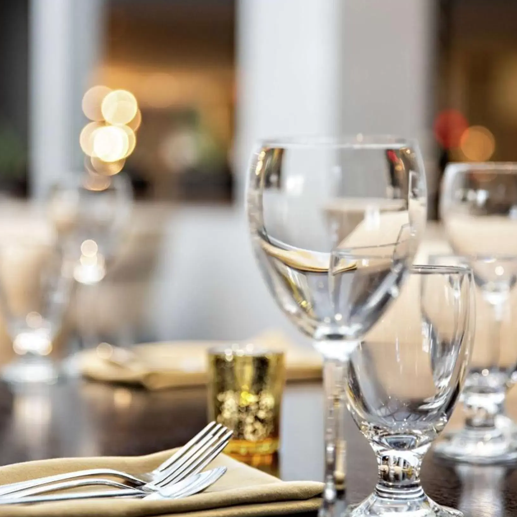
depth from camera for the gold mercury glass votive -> That's 43.4 in.
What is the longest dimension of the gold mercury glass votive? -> 2.6 in.
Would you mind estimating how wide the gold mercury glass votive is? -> Best guess: 1.7 in.
